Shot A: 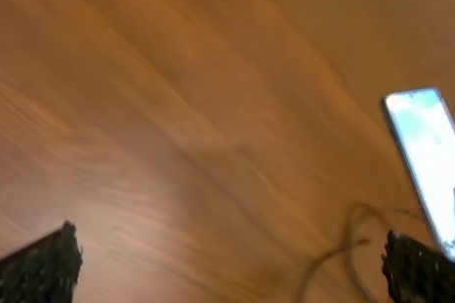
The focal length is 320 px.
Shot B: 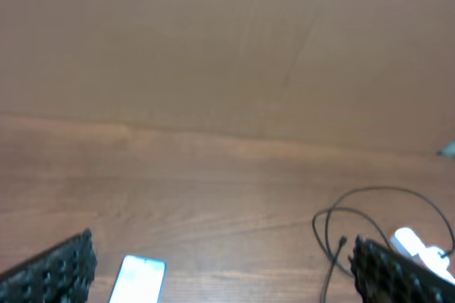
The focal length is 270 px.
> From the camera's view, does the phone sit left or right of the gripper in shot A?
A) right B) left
A) right
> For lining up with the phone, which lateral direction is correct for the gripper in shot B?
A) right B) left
B) left
